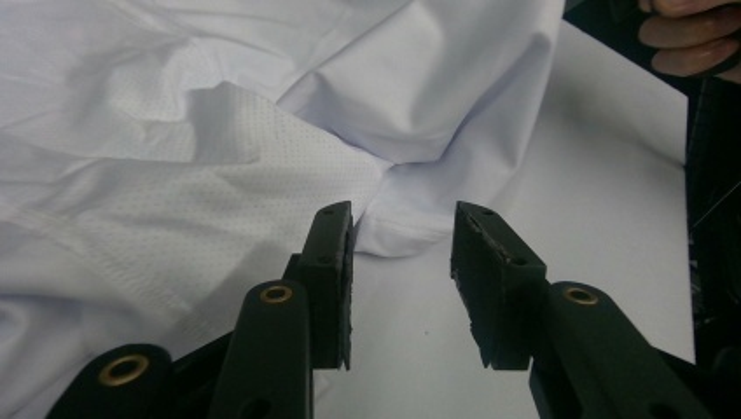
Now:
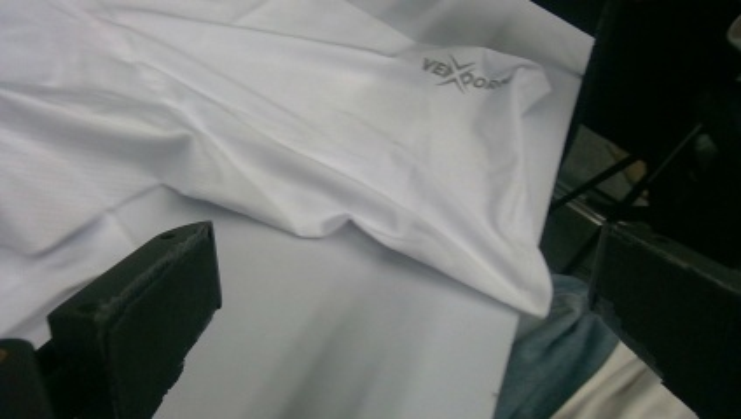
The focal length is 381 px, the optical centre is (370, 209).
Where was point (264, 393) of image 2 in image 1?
out of view
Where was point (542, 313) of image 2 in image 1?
out of view
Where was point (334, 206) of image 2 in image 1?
hidden
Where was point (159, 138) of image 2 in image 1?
hidden
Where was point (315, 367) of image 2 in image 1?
out of view
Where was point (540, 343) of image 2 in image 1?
out of view
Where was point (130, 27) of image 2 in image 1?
[263, 89]
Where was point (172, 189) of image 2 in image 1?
hidden
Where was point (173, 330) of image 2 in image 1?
on the gripper
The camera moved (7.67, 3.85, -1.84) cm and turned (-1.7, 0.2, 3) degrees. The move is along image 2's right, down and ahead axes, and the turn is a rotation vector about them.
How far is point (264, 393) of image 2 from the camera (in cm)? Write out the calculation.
Match in image 1: out of view, so can't triangulate
Depth ~ 13.9 cm
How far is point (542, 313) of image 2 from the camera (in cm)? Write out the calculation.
Match in image 1: out of view, so can't triangulate
Depth ~ 18.9 cm
